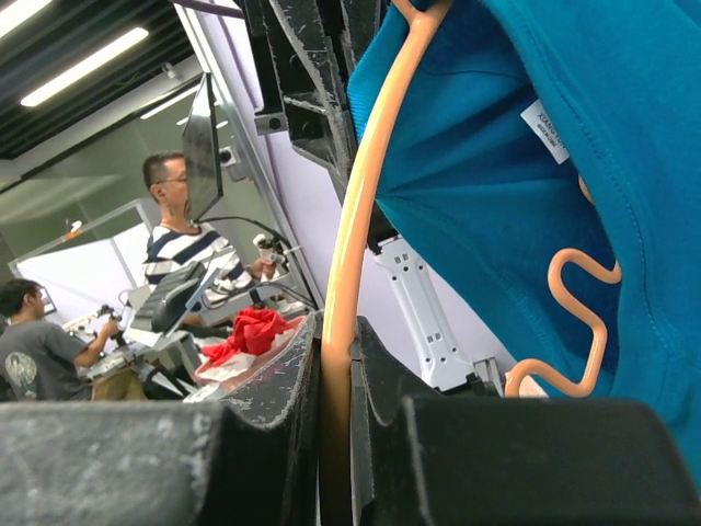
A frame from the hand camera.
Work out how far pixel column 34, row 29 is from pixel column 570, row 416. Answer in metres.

3.60

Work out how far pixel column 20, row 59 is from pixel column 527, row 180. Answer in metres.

3.74

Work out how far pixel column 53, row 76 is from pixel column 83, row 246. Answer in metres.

1.34

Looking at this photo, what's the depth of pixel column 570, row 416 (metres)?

0.03

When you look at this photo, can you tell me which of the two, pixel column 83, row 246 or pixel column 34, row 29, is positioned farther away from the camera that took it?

pixel column 83, row 246

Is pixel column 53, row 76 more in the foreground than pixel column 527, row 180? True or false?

False

